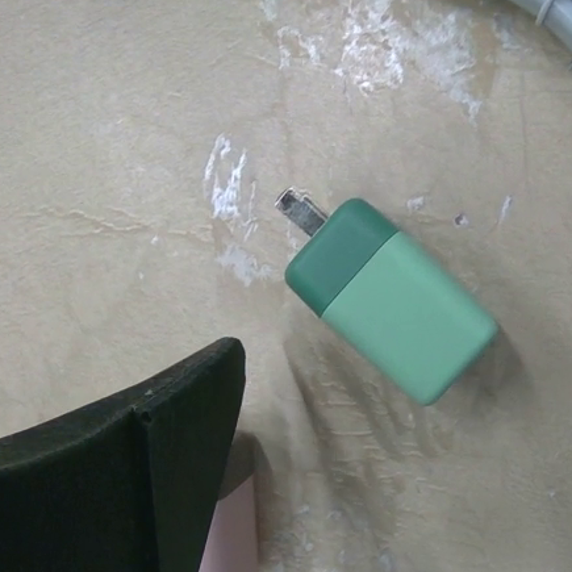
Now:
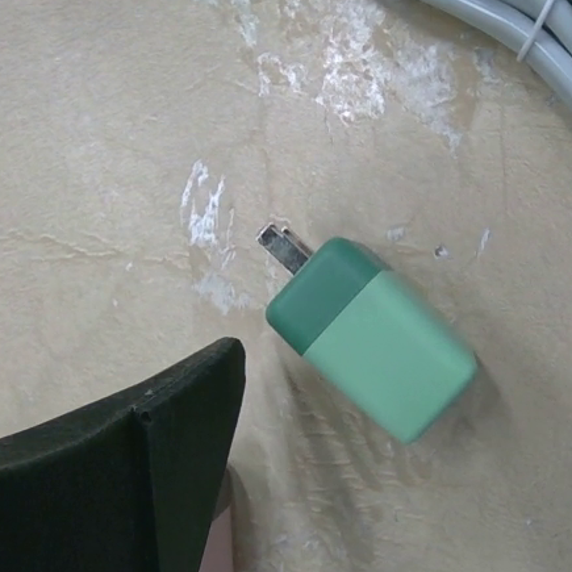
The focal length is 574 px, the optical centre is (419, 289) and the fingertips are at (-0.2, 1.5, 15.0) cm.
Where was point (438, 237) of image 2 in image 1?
[458, 206]
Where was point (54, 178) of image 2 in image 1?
[83, 155]
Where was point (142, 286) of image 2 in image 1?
[167, 259]
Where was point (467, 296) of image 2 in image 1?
[488, 265]
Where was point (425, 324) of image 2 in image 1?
[443, 284]
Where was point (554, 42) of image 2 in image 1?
out of view
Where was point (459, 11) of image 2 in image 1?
out of view
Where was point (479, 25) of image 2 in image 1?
out of view
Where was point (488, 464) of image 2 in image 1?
[511, 435]
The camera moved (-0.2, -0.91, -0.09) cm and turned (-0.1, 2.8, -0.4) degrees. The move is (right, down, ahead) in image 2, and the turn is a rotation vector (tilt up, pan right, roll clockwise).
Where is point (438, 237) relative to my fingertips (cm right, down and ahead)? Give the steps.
In image 1: (458, 206)
Lens distortion: small
Without the rotation = (458, 206) rotated by (0.1, -2.8, 0.4) degrees = (430, 205)
Shift in y = 205 − 237 = -32 px
Pixels from centre = 205 − 289 = -84 px
Depth = (focal length × move down − pixels from centre × move ahead) / shift = (574 × (-0.91) − (-84) × (-0.09)) / (-32) = (-522.34 − 7.56) / (-32) = -529.9 / (-32) = 16.6 cm
Right of the camera = (x − centre x) × depth / focal length = (438 − 419) × 16.6 / 574 = 0.5 cm
Down from the camera = (y − centre y) × depth / focal length = (237 − 289) × 16.6 / 574 = -1.5 cm
Offset = (right, down, depth) − fingertips = (0.5, -1.5, 16.6) − (-0.2, 1.5, 15.0) = (0.7, -3.0, 1.6) cm
Between the fingers? no
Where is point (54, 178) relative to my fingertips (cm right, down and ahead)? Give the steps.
In image 1: (83, 155)
Lens distortion: small
Without the rotation = (83, 155) rotated by (0.1, -2.8, 0.4) degrees = (45, 147)
Shift in y = 147 − 178 = -31 px
Pixels from centre = 147 − 289 = -142 px
Depth = (focal length × move down − pixels from centre × move ahead) / shift = (574 × (-0.91) − (-142) × (-0.09)) / (-31) = (-522.34 − 12.78) / (-31) = -535.12 / (-31) = 17.3 cm
Right of the camera ≈ -11.2 cm
Down from the camera ≈ -3.4 cm
Offset = (right, down, depth) − fingertips = (-11.2, -3.4, 17.3) − (-0.2, 1.5, 15.0) = (-11.0, -4.9, 2.3) cm
Between the fingers? no
